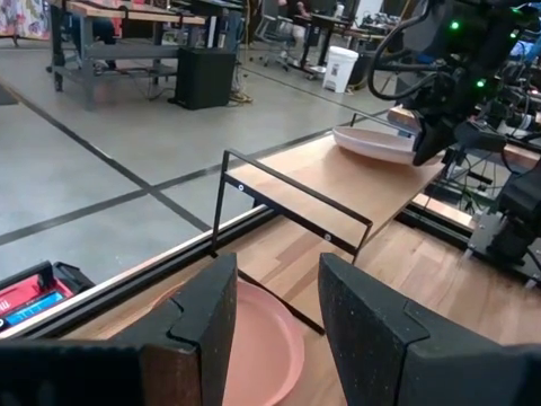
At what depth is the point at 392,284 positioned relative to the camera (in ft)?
1.952

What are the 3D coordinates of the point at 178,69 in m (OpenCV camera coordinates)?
(-0.975, -1.413, 3.814)

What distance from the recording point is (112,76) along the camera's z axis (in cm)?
367.6

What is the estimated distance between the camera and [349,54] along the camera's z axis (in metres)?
5.112

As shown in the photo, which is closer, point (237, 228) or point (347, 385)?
point (347, 385)

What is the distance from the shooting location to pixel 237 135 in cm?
351.7

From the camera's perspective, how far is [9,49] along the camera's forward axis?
4600 mm

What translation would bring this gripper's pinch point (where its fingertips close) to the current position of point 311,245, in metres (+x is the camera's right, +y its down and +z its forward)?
(0.067, 0.054, 0.534)

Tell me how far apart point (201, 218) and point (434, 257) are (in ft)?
5.519

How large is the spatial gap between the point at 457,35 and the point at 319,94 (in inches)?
203.23

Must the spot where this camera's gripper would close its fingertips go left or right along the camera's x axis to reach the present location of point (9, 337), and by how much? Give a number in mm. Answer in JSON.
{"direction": "left", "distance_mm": 269}

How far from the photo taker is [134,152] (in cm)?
278.8

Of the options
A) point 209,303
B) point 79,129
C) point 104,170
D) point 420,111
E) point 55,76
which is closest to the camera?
point 209,303

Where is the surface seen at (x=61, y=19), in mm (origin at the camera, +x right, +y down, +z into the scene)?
(-1993, -1746, 3348)

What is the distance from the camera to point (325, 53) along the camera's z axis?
18.835ft

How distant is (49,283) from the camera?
0.997m

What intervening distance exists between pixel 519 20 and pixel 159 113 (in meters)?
3.559

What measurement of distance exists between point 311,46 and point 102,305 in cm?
601.0

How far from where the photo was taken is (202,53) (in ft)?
11.865

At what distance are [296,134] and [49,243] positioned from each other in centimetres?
270.6

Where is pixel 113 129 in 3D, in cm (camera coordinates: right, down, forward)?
(-136.3, -63.9, 308.3)

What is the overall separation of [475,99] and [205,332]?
523mm

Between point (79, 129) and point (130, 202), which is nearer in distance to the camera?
point (130, 202)

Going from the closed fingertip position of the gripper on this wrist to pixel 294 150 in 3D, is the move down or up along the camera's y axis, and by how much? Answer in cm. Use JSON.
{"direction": "up", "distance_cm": 10.5}

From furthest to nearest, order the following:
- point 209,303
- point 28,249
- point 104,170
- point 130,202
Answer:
point 104,170, point 130,202, point 28,249, point 209,303

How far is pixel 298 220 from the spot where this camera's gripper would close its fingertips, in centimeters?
32.2

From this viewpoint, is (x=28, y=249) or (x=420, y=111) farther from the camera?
(x=28, y=249)
